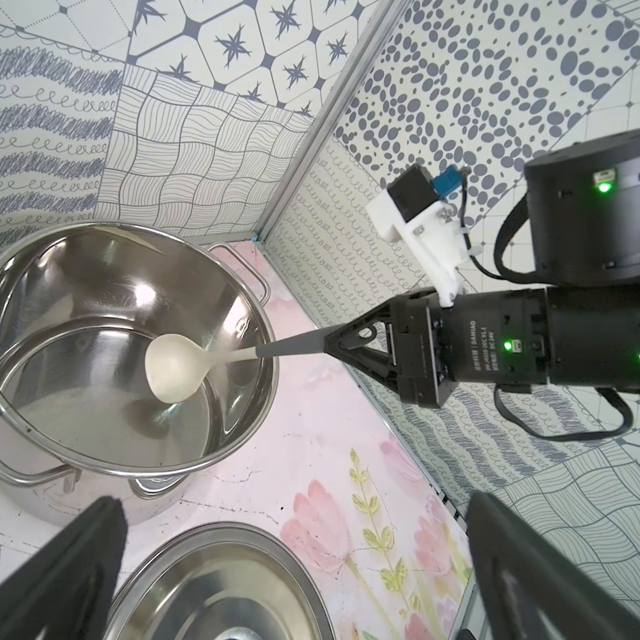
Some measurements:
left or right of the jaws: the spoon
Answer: Left.
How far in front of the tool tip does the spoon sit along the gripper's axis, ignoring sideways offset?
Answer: 295 millimeters.
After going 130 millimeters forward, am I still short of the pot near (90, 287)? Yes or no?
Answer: Yes.
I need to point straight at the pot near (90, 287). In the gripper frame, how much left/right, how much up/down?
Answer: 244 millimeters to the left, 82 millimeters down.
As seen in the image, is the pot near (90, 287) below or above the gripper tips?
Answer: Above.
